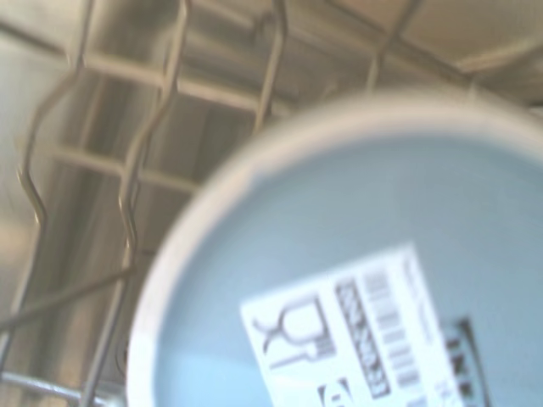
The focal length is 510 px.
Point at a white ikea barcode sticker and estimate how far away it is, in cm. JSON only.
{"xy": [348, 337], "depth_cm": 7.2}
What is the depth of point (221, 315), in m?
0.072
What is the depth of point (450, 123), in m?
0.065
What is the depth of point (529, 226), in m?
0.069
